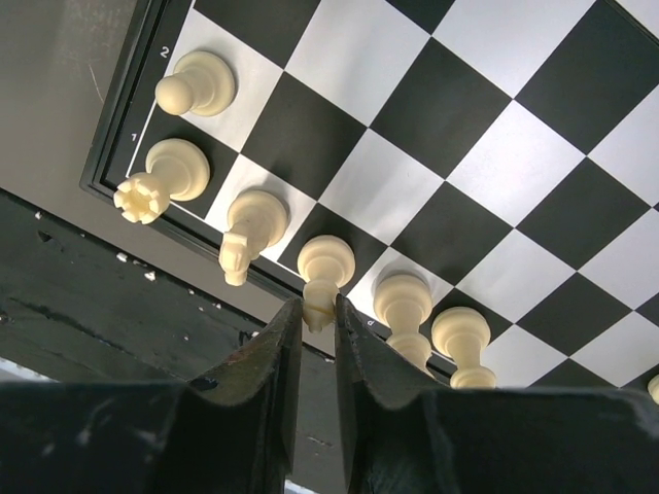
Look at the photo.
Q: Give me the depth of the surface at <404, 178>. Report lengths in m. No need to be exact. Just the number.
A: 0.15
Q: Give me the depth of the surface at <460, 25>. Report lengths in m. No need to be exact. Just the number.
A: 0.13
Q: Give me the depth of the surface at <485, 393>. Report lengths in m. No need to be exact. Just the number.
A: 0.03
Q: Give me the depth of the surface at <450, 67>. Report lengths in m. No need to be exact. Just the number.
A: 0.13
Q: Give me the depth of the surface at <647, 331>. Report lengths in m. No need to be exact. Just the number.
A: 0.18
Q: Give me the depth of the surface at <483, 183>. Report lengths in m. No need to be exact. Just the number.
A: 0.15
